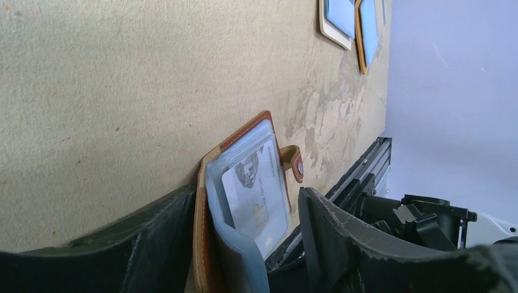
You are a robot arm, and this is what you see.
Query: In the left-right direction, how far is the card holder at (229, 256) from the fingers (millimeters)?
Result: 6 mm left
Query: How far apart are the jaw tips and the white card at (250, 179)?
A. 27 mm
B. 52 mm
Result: A
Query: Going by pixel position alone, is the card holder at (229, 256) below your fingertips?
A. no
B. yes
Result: B
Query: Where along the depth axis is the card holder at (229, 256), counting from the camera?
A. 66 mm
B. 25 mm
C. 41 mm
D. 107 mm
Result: D
